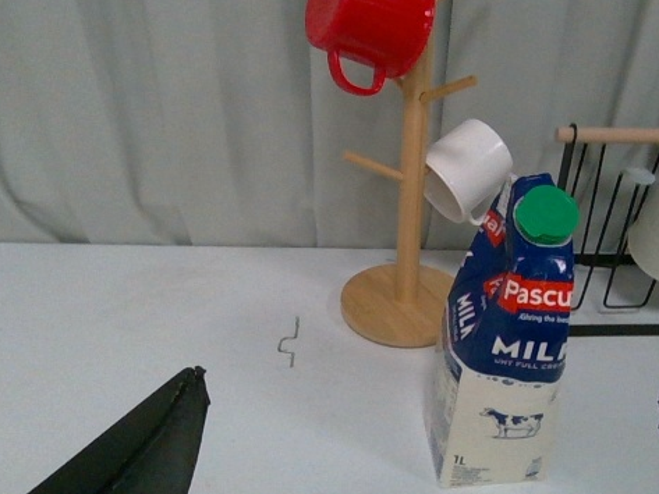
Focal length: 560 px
Q1. If the cup were put where the green cap near column 546, row 213 is and the green cap near column 546, row 213 where the cup is, would the green cap near column 546, row 213 be moving toward the camera?
A) no
B) yes
A1. A

Q2. Considering only the cup and the green cap near column 546, row 213, is the cup in the background or the foreground?
A) the foreground
B) the background
A2. B

